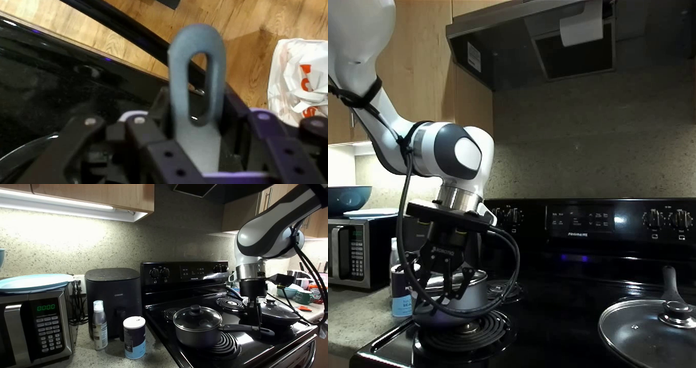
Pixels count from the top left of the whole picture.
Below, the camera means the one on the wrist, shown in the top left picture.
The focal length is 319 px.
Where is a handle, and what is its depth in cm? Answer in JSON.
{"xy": [198, 148], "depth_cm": 16.0}
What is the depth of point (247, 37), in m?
1.359
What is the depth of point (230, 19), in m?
1.328
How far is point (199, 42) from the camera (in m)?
0.145
